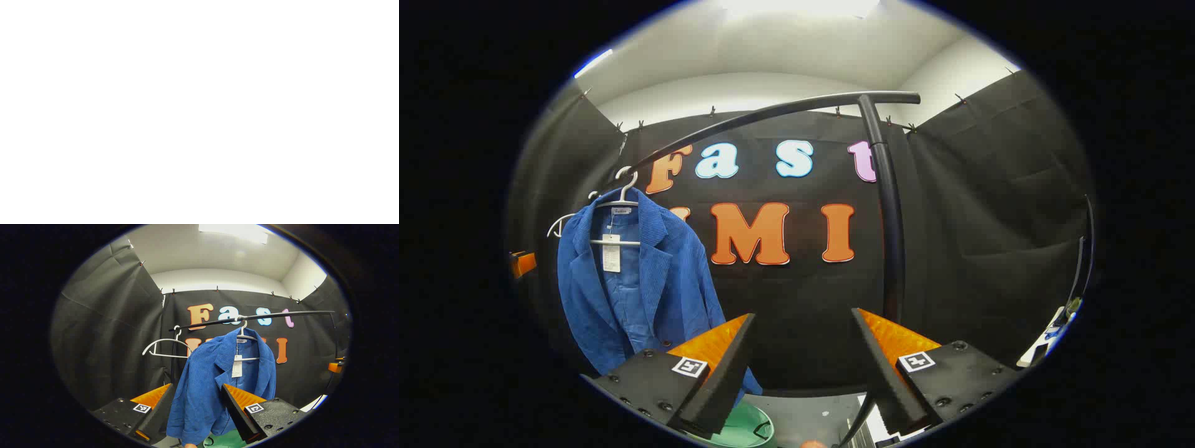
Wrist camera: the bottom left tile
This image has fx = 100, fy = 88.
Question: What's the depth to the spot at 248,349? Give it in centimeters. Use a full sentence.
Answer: Seen from the camera, the spot at 248,349 lies at a depth of 36.5 centimeters.

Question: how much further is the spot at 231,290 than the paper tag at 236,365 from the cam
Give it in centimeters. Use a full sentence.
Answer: The front-to-back separation from the paper tag at 236,365 back to the spot at 231,290 is 67.7 centimeters.

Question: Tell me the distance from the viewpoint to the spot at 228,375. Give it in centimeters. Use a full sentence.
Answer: From the look of it, the spot at 228,375 is 28.7 centimeters from the camera.

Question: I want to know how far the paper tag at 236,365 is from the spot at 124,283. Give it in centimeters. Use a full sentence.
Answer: The paper tag at 236,365 and the spot at 124,283 are 87.7 centimeters apart.

